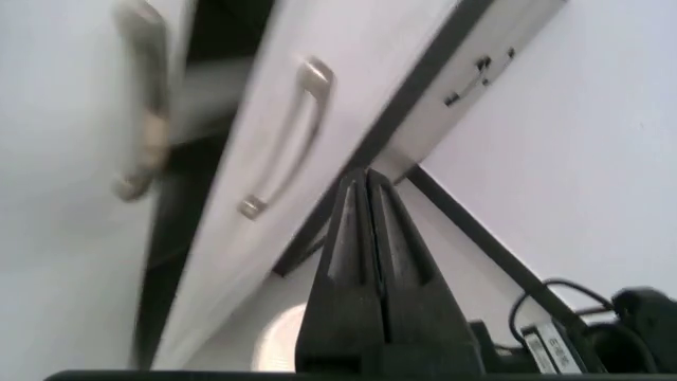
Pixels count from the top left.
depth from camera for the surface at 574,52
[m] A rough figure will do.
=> Depth: 0.96m.
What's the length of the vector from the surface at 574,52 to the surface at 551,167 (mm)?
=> About 354mm.
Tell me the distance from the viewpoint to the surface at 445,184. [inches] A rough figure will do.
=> I'd estimate 49in.
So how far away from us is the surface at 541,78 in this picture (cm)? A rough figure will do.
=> I'd say 102cm.
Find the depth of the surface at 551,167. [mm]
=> Somewhere near 1121mm.
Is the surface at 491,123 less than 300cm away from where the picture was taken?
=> Yes.
